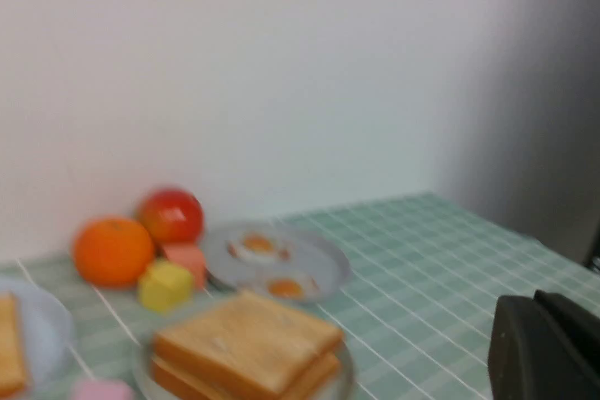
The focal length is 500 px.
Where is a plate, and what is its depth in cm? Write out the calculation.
Location: (304, 260)
Opposite edges: (200, 244), (350, 274)
Size in the image = √((350 - 200)² + (274 - 244)²) = 153 px
Physical size ≈ 18.4 cm
Depth = focal length · physical size / size in the image = 500 · 18.4 / 153 = 60.1 cm
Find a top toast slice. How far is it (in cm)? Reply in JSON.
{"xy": [247, 346], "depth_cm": 39.7}
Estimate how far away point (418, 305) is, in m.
0.600
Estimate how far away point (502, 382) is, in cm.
10.5
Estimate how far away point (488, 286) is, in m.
0.690
